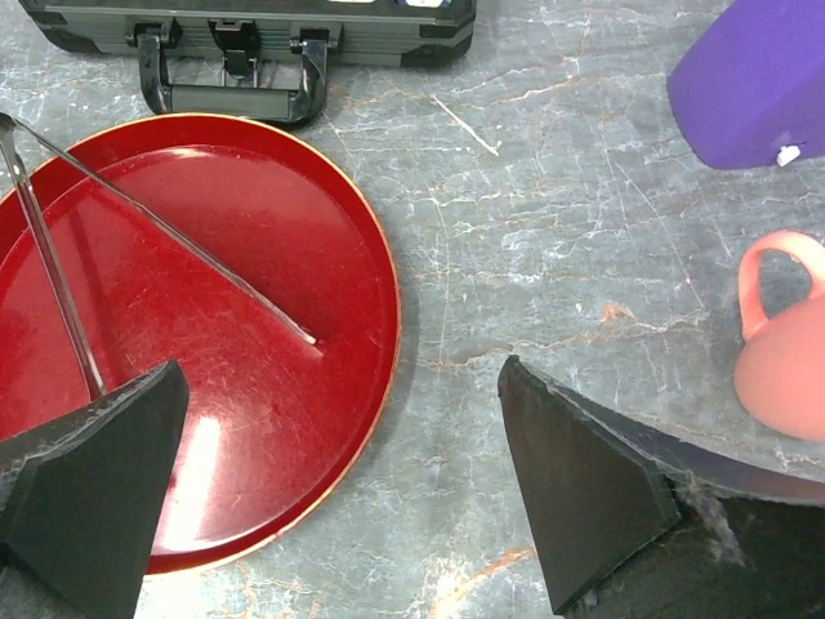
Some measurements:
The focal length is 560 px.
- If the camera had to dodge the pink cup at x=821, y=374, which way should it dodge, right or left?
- Left
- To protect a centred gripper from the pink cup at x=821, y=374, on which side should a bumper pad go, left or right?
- Right
